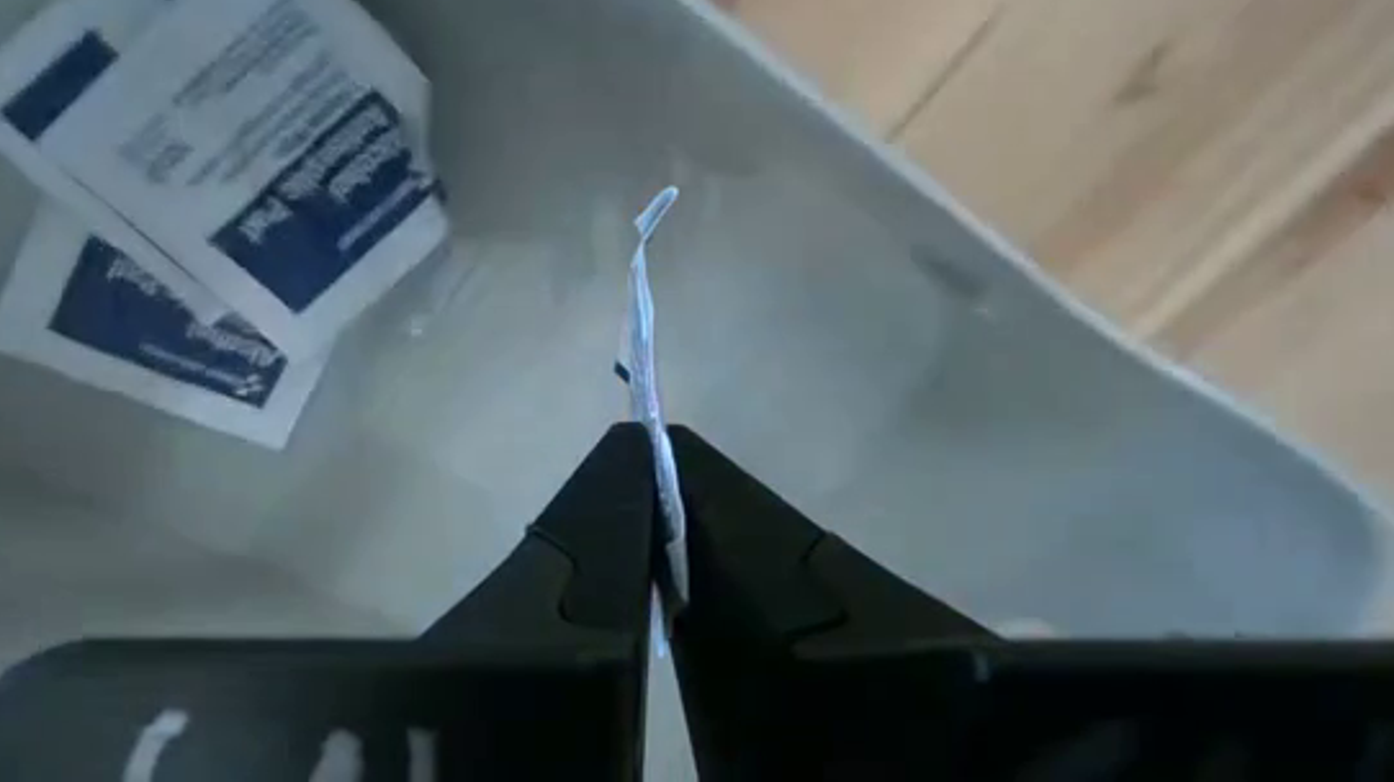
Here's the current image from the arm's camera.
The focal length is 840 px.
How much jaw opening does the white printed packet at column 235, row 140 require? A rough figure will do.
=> ~5 centimetres
